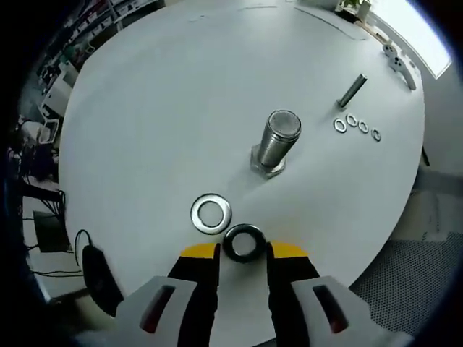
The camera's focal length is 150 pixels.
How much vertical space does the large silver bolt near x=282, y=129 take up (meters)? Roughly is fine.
0.07
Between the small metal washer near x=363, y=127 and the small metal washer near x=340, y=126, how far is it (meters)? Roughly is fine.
0.04
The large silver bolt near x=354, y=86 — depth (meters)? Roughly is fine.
0.11
